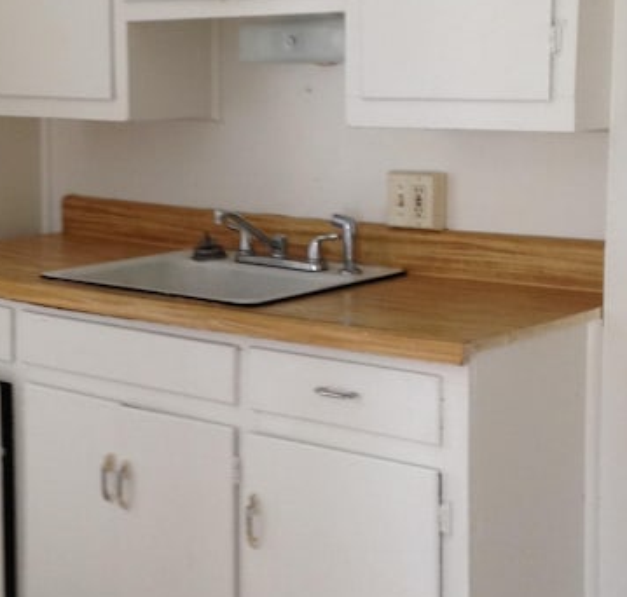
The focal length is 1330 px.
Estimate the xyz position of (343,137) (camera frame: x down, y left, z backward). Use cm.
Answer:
(-34, -6, -282)

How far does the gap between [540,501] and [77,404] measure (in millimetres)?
901

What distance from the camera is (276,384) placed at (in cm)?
224

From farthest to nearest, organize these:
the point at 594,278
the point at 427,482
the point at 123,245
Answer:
1. the point at 123,245
2. the point at 594,278
3. the point at 427,482

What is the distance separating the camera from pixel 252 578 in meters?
2.33

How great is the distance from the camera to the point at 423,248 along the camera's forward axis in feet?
8.83

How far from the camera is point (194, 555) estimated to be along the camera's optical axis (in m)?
2.41

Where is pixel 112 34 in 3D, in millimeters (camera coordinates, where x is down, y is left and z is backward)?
(-569, 431, -2810)

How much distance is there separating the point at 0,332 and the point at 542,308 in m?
1.10

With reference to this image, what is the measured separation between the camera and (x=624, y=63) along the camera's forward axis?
2224 mm

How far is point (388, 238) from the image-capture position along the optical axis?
2.74 m

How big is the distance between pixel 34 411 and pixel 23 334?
16cm

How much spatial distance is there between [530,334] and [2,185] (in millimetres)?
1683

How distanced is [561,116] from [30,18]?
1338 mm

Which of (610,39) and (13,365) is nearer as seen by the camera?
(610,39)

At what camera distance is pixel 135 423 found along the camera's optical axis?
2459 millimetres

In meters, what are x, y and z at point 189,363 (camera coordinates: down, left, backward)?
(0.12, 0.22, -2.36)

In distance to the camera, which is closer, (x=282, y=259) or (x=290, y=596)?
(x=290, y=596)

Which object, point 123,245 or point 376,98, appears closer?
point 376,98

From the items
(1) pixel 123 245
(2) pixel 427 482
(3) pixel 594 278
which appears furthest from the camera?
(1) pixel 123 245

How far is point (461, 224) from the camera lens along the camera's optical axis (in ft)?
8.74

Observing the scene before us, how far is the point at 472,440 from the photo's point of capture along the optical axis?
2034mm

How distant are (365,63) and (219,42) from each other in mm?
711
